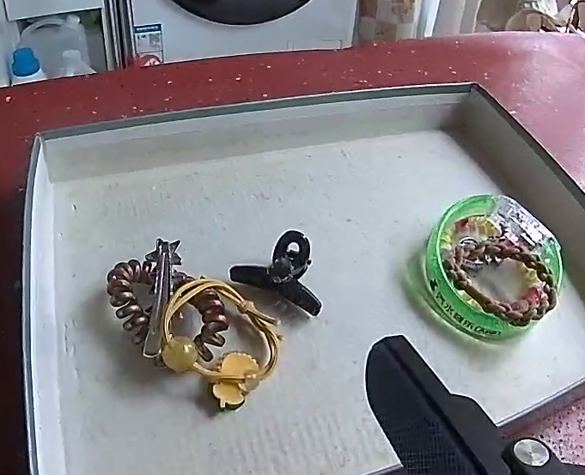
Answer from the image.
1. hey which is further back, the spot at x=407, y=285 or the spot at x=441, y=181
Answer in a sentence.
It would be the spot at x=441, y=181.
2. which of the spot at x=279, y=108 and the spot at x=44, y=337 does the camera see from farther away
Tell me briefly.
The spot at x=279, y=108.
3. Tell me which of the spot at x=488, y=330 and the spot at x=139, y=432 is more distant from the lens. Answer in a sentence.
The spot at x=488, y=330 is further away.
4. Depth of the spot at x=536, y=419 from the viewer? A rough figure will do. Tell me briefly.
207 mm from the camera.
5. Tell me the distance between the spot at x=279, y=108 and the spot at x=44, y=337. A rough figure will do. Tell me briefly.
Around 184 mm.
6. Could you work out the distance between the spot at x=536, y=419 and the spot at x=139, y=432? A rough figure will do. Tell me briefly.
Just about 168 mm.
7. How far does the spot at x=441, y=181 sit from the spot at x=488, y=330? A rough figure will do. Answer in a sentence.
It comes to 113 mm.
